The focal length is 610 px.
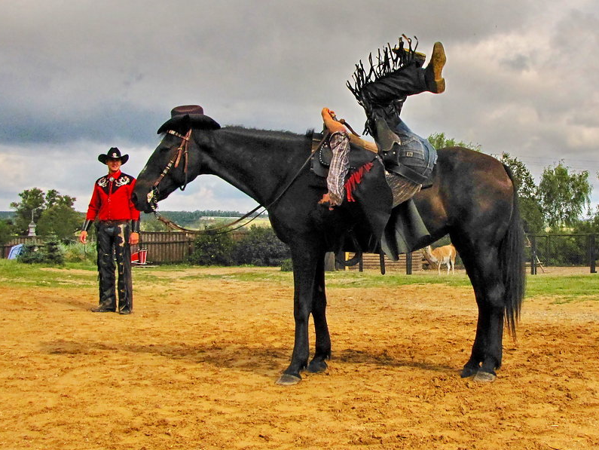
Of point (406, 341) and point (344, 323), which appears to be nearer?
point (406, 341)

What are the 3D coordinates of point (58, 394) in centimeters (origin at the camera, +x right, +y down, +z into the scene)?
(-203, 143, 527)

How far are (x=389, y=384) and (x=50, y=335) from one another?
4.66 metres

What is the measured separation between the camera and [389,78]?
5.89 m

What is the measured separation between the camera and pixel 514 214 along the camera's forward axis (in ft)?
20.2

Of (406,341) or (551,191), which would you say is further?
(551,191)

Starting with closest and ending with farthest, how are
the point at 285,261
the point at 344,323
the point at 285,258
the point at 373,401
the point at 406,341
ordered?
the point at 373,401
the point at 406,341
the point at 344,323
the point at 285,261
the point at 285,258

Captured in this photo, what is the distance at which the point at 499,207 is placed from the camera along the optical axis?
5.89 meters

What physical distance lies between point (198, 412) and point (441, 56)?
375 cm

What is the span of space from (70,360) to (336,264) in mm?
16840

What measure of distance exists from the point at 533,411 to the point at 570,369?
1.57 meters

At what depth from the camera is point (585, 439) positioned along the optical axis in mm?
4014

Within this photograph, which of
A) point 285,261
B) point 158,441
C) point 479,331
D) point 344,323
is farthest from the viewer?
point 285,261

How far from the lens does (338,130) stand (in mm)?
5839

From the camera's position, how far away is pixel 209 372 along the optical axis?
6.13 m

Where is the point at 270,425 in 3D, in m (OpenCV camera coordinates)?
(-0.21, 1.46, 4.46)

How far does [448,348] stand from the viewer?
7.33m

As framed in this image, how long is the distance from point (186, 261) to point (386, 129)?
82.4 ft

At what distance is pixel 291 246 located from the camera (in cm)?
604

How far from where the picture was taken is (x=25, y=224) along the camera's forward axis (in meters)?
38.9

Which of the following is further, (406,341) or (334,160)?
(406,341)

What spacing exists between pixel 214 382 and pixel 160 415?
1049mm

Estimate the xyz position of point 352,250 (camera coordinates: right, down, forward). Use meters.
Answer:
(0.55, 0.26, 6.26)
